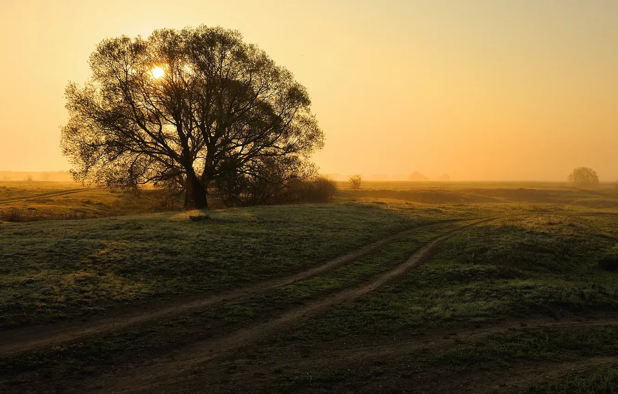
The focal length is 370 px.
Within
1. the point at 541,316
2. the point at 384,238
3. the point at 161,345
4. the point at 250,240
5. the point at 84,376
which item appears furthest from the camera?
the point at 384,238

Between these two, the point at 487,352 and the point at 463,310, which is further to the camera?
the point at 463,310

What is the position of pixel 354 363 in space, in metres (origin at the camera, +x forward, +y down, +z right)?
(11.02, 4.93, 1.35)

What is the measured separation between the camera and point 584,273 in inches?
910

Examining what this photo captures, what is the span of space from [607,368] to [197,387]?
11.3 m

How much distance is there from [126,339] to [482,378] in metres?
11.0

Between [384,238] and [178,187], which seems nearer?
[384,238]

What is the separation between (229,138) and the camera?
137 ft

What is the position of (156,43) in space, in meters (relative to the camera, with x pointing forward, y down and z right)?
(39.69, -16.37, -16.27)

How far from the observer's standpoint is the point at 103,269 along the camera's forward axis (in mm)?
18953

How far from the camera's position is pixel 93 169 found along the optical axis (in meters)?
37.7

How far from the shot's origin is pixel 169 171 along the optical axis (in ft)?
134

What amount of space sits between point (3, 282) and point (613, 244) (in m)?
40.3

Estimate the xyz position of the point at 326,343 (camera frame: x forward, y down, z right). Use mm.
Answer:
(12492, 4904, 583)

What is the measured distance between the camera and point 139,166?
129ft

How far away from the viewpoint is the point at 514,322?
14.6m

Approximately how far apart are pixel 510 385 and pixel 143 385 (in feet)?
31.4

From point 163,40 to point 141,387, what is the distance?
127 feet

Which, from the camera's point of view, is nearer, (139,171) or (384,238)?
(384,238)

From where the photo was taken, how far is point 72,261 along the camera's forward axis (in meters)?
19.6

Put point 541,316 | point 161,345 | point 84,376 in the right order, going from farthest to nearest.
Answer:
point 541,316 > point 161,345 > point 84,376

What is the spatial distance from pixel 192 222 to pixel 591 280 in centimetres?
2756

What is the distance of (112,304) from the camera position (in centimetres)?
1522
